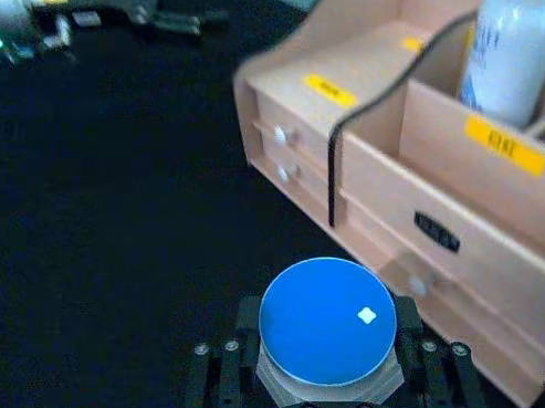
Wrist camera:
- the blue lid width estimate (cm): 4.7
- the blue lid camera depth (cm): 15.1
